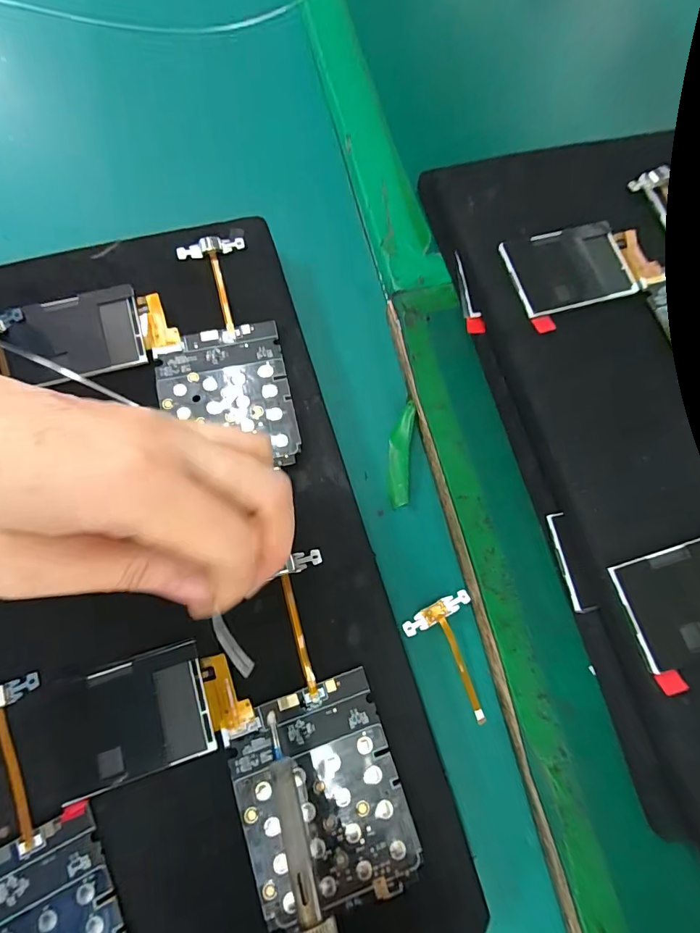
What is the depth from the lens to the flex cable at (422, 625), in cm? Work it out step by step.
Edges: (404, 621), (486, 721)
Actual size across the line of sight ≈ 6.2 cm
Size in pixels = √((486 − 404)² + (721 − 621)²) = 129 px
Focal length ≈ 440 px
Depth = focal length × actual size / size in pixels = 440 × 6.2 / 129 = 21.1 cm
